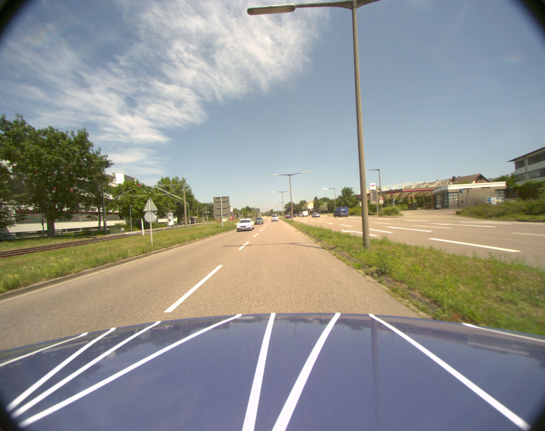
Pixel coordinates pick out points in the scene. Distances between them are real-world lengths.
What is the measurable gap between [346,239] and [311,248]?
2500 millimetres

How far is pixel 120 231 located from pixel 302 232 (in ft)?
98.9

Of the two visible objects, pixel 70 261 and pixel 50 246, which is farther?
pixel 50 246

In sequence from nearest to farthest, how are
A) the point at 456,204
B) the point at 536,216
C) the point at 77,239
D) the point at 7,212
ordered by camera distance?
the point at 536,216
the point at 77,239
the point at 7,212
the point at 456,204

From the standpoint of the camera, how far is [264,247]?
33.7 feet

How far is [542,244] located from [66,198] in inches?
1509

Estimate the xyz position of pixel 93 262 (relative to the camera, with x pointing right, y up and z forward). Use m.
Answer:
(-6.34, -1.59, 6.72)

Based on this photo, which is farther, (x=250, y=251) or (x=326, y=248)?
(x=250, y=251)

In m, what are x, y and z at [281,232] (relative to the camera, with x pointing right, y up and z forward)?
(0.78, -1.47, 18.54)

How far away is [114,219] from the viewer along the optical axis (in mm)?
46780

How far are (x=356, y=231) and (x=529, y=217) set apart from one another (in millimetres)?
11877

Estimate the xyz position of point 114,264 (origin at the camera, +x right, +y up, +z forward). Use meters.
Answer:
(-5.84, -1.71, 7.02)

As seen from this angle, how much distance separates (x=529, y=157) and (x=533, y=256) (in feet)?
263

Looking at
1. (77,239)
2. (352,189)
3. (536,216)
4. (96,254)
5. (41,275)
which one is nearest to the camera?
(41,275)

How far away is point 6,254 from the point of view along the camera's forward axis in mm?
14160

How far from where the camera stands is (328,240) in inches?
387

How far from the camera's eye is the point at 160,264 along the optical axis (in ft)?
24.9

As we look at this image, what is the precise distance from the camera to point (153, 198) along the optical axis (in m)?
39.6

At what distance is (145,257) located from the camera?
28.1 ft

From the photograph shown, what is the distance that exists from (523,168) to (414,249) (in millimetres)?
83086

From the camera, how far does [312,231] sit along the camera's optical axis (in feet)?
51.6

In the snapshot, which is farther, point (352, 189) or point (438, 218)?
point (352, 189)

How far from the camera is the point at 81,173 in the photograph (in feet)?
79.1
